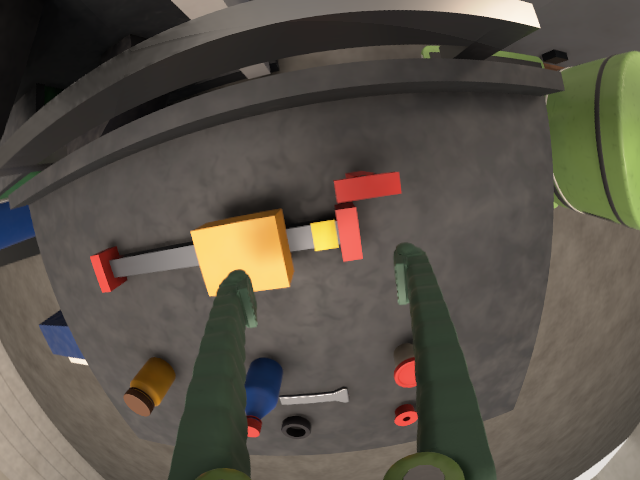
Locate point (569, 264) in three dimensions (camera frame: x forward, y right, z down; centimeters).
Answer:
(138.3, 173.2, 17.0)

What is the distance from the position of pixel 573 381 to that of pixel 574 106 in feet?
9.930

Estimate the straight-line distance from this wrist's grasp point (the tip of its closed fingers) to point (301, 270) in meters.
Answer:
0.168

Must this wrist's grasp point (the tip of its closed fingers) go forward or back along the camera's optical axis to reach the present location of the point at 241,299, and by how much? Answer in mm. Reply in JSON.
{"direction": "back", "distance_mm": 38}

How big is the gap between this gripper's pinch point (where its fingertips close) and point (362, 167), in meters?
0.188

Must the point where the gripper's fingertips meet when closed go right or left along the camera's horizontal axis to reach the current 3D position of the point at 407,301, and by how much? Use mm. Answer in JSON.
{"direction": "right", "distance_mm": 61}

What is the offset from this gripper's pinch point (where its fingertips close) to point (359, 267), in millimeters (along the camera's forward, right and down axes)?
(162, 53, 6)

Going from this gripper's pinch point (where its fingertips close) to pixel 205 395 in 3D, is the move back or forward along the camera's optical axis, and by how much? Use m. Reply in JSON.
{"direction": "back", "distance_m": 0.147}

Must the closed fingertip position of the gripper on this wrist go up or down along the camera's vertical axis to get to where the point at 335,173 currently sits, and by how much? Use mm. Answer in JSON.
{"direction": "up", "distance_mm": 121}

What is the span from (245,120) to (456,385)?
0.369 m

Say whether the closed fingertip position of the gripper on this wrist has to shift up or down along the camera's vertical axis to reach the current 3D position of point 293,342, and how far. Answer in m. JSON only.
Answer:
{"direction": "down", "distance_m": 0.133}

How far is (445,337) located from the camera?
9.7 centimetres

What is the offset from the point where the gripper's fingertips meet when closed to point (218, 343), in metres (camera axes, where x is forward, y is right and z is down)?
(-0.109, -0.052, 0.016)

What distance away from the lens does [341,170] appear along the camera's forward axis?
359mm

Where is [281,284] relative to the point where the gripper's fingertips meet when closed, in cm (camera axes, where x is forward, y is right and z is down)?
(8.5, -4.7, 1.8)

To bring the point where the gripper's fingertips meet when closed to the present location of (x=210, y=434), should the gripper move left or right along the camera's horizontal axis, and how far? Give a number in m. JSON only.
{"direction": "left", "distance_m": 0.036}

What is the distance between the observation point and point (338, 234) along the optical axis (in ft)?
1.151

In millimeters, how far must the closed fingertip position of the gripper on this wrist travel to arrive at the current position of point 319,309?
195

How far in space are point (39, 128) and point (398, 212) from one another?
0.484 metres

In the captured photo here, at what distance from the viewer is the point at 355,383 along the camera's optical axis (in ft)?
1.486
